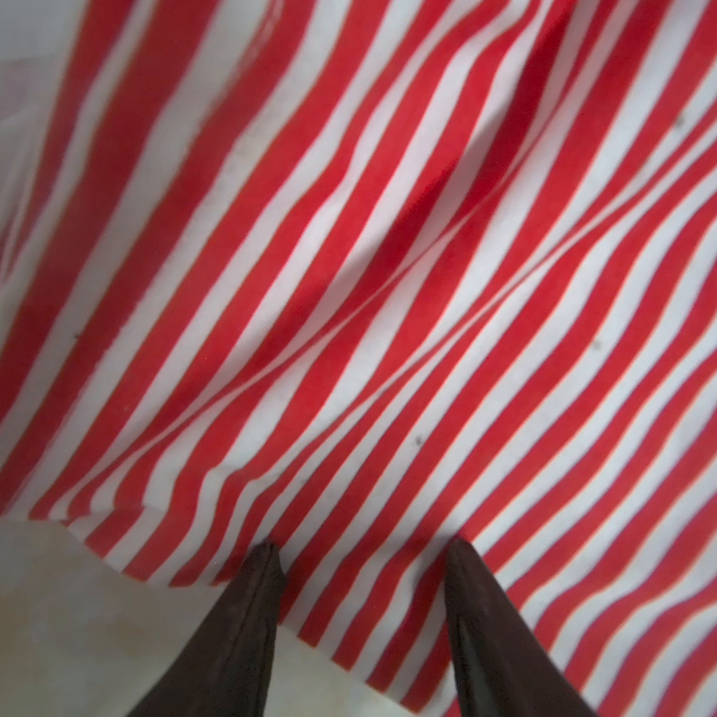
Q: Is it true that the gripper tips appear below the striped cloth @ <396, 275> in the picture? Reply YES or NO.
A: YES
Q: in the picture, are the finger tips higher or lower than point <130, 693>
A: higher
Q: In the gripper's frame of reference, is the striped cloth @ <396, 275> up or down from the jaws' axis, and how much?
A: up by 0.064 m
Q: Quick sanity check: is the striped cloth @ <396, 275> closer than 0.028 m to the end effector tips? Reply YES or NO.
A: NO
